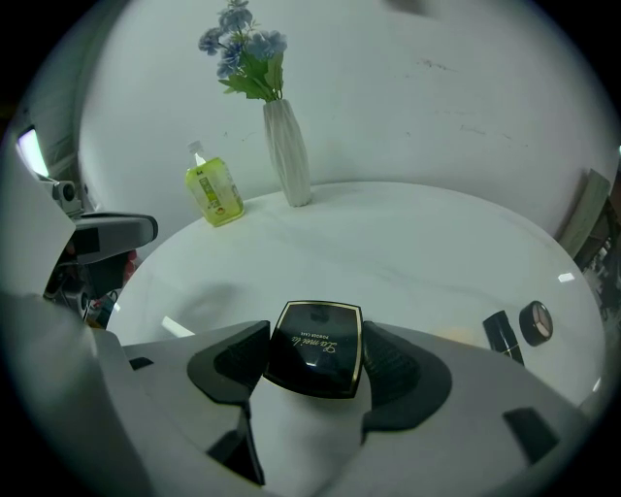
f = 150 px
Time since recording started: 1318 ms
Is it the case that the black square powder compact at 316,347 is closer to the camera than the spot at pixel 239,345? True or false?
False
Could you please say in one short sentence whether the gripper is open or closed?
The gripper is closed around an object.
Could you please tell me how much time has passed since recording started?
1318 ms
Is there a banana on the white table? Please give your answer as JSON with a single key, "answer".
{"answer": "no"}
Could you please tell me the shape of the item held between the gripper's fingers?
Square with rounded corners
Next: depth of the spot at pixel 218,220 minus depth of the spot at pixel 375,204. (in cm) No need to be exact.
5
